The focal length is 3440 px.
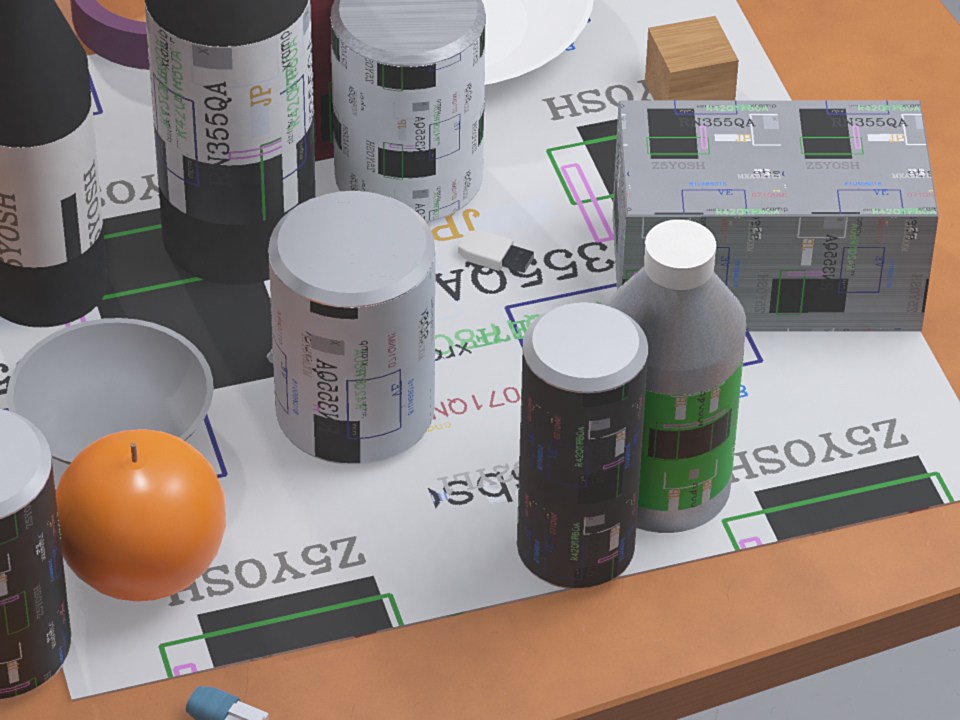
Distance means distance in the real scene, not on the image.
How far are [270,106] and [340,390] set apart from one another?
0.14 meters

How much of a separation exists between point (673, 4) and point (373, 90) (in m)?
0.25

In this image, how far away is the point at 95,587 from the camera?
1.50m

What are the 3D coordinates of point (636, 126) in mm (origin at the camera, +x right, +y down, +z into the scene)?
(74, -111, 1632)

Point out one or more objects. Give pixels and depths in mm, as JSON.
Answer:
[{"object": "bottle", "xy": [685, 377], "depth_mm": 1482}, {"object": "cube", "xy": [691, 62], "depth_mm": 1728}]

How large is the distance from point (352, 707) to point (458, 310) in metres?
0.25

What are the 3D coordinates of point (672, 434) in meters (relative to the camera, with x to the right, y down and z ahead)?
(0.084, 0.033, 1.507)

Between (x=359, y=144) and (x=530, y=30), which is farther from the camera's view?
(x=530, y=30)

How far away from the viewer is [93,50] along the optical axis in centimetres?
178.3

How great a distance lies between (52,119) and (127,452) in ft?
0.55

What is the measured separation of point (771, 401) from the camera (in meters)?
1.61

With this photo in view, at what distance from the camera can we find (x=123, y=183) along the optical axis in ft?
5.62

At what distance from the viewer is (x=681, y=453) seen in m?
1.52

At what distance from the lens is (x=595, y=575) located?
1.52 m

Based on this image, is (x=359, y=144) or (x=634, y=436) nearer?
(x=634, y=436)

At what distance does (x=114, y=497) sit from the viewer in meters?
1.48

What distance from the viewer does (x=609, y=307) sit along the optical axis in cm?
146.4
